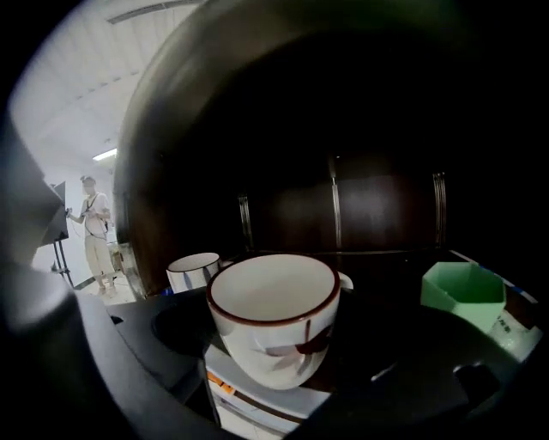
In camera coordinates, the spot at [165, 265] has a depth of 253 millimeters.
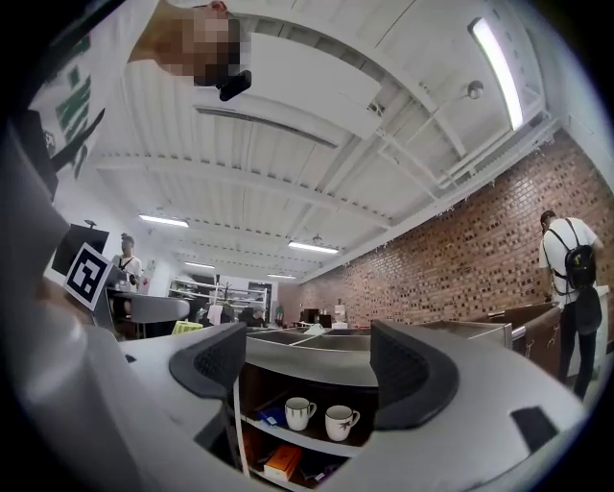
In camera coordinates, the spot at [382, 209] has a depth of 2597 millimeters.
